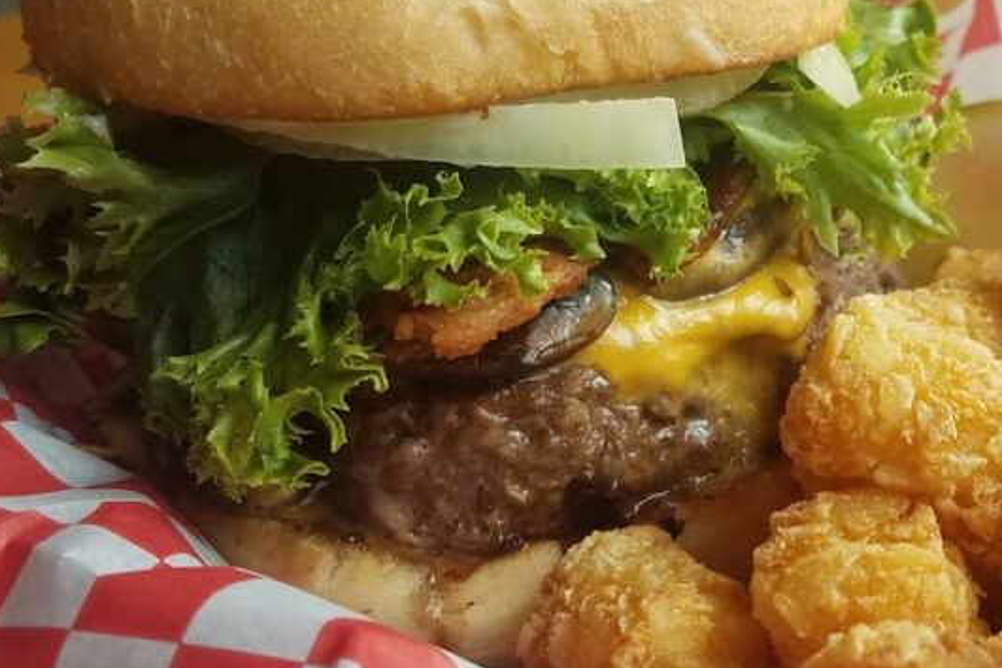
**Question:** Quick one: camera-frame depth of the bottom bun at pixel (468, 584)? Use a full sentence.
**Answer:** Relative to the camera, the bottom bun at pixel (468, 584) sits at a depth of 338 mm.

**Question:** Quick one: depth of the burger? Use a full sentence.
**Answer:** Relative to the camera, the burger sits at a depth of 329 mm.

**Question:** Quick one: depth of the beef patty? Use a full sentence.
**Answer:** Relative to the camera, the beef patty sits at a depth of 336 mm.

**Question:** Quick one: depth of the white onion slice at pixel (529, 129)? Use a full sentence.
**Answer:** Relative to the camera, the white onion slice at pixel (529, 129) sits at a depth of 326 mm.

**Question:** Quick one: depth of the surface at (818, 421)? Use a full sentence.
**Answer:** Relative to the camera, the surface at (818, 421) sits at a depth of 320 mm.

